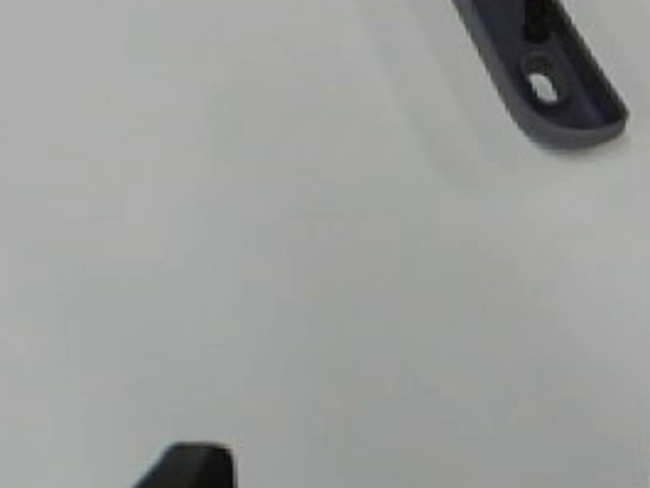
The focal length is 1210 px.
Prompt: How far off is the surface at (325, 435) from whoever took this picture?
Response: 0.342 m

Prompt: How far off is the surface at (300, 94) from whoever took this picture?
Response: 0.387 m

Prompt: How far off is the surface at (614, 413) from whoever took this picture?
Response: 0.331 m

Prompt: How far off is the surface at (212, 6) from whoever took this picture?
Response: 0.405 m

